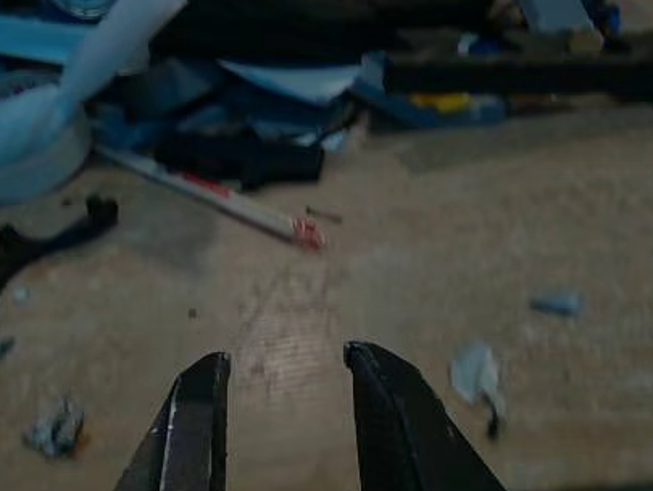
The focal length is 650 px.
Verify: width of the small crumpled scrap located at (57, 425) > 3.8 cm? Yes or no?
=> no
